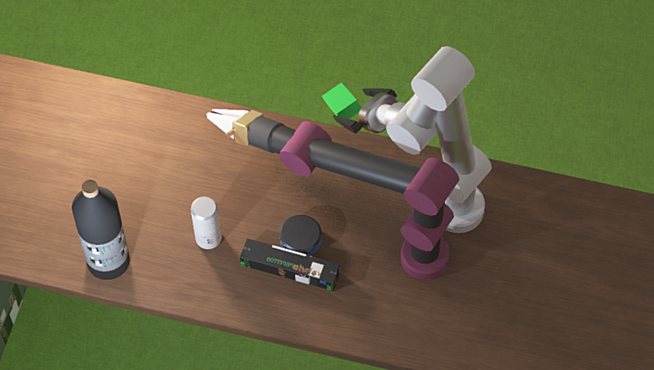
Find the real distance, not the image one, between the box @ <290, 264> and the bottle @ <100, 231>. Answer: About 1.3 feet apart.
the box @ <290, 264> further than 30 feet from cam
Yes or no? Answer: No
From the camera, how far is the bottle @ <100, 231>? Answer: 11.9 feet or so.
